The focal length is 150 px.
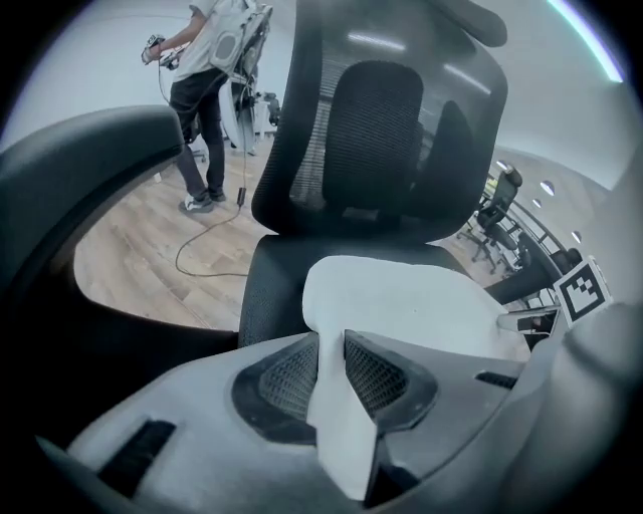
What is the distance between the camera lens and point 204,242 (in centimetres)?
71.2

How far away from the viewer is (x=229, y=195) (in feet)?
3.341

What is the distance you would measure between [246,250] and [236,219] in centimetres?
28.7

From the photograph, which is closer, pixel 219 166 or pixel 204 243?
pixel 204 243

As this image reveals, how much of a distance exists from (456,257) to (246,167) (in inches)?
94.50

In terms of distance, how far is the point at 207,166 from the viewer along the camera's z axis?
1.292m

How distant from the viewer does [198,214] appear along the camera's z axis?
0.834 m

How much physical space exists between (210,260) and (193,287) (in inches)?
6.22

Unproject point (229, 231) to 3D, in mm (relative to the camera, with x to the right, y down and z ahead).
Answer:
(-563, -150, 799)

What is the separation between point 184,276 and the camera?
577mm

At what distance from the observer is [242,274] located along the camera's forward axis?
2.154 feet

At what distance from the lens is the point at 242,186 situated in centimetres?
113.4

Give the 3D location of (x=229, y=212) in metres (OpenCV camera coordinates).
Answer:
(-0.645, -0.300, 0.899)

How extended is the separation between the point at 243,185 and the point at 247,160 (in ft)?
2.530

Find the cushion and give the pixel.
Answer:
(412,301)

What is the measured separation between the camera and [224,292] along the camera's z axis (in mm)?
595
